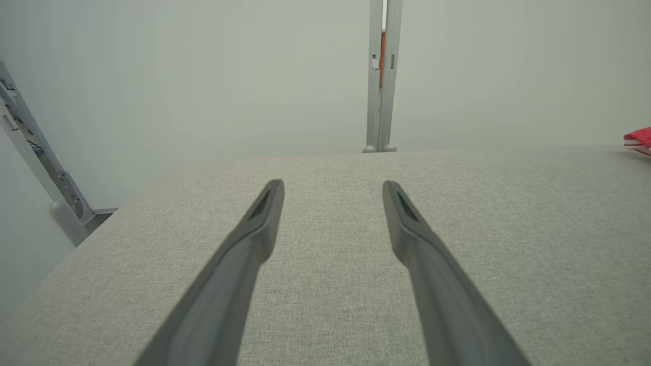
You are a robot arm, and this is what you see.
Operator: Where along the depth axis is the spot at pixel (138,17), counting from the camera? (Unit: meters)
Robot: Approx. 0.581 m
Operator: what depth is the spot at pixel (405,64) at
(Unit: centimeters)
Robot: Approx. 66.4 cm
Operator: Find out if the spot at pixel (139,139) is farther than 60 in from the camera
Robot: Nope
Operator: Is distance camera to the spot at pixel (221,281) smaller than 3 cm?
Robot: Nope
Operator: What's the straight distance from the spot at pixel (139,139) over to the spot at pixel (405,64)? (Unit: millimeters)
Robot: Approx. 808 mm
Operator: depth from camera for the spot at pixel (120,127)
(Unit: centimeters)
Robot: Approx. 71.3 cm
